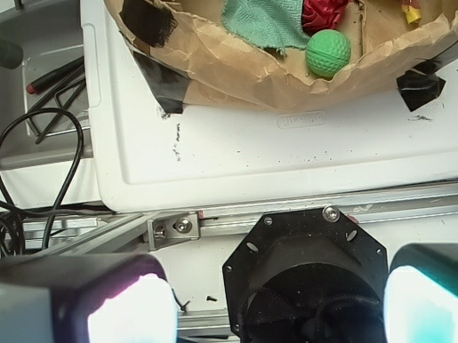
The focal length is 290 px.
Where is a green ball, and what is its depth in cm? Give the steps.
Location: (329, 50)
Edges: (310, 69), (344, 35)
Size in pixels = sqrt((344 - 310)^2 + (69 - 35)^2) = 48 px
Real size: about 4.1 cm
Depth = focal length * real size / size in pixels = 290 * 4.1 / 48 = 24.8 cm
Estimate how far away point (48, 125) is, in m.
0.301
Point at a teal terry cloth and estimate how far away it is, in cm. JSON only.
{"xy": [263, 1], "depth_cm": 26.4}
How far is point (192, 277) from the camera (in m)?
0.284
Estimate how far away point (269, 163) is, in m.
0.286
